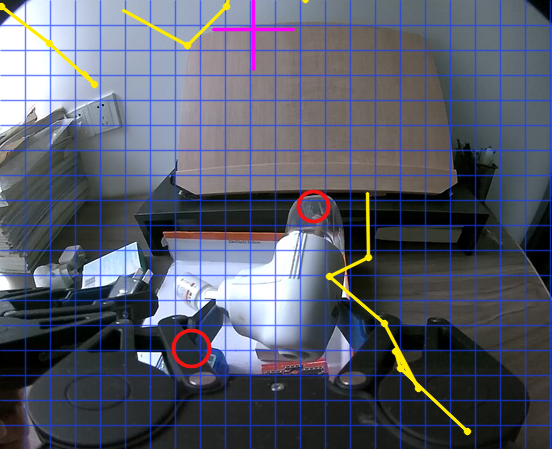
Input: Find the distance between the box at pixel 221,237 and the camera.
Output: Measured from the camera, the box at pixel 221,237 is 30.8 centimetres away.
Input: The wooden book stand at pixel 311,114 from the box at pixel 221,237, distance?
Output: The Euclidean distance from the wooden book stand at pixel 311,114 to the box at pixel 221,237 measures 19.3 centimetres.
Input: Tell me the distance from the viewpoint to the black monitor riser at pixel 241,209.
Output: Seen from the camera, the black monitor riser at pixel 241,209 lies at a depth of 29.3 centimetres.
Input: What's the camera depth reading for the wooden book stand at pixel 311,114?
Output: The range from the camera to the wooden book stand at pixel 311,114 is 30.1 centimetres.
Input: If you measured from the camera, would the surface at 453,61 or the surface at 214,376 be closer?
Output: In the depth comparison of the surface at 453,61 and the surface at 214,376, the closer one is the surface at 214,376.
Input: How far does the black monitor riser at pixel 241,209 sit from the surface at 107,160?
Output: The surface at 107,160 and the black monitor riser at pixel 241,209 are 43.9 centimetres apart.
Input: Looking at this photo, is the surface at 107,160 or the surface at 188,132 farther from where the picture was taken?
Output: In this photo, of the surface at 107,160 and the surface at 188,132, the more distant one is the surface at 107,160.
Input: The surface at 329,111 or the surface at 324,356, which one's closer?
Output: Depth-wise, of the surface at 324,356 and the surface at 329,111, the nearer is the surface at 324,356.
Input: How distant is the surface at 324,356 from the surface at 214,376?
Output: A string stretched from the surface at 214,376 to the surface at 324,356 would measure 17.9 centimetres.
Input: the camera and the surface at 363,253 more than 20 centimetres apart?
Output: yes
